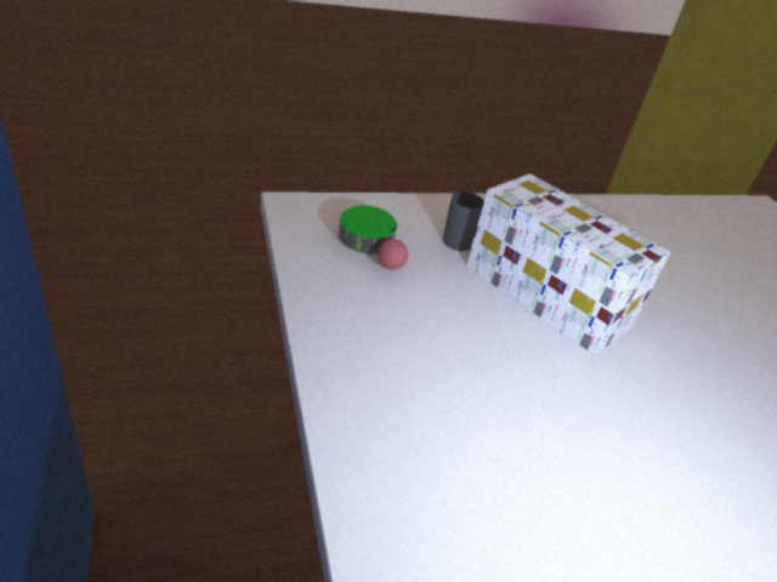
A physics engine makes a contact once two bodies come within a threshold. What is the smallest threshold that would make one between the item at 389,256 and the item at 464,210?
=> Roughly 0.09 meters.
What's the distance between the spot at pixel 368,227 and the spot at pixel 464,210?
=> Roughly 0.14 meters.
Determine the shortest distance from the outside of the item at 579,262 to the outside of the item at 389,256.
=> Roughly 0.09 meters.
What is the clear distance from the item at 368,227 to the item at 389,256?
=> Roughly 0.01 meters.
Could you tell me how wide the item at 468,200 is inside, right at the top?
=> Roughly 0.05 meters.
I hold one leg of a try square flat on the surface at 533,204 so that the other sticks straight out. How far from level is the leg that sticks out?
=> Roughly 90°.
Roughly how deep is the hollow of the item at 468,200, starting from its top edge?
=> Roughly 0.07 meters.
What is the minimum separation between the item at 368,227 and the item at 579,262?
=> Roughly 0.11 meters.
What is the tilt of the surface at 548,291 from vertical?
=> Roughly 0°.
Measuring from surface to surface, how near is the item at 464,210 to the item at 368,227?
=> Roughly 0.08 meters.
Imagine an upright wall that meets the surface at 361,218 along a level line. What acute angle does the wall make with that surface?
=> Roughly 90°.
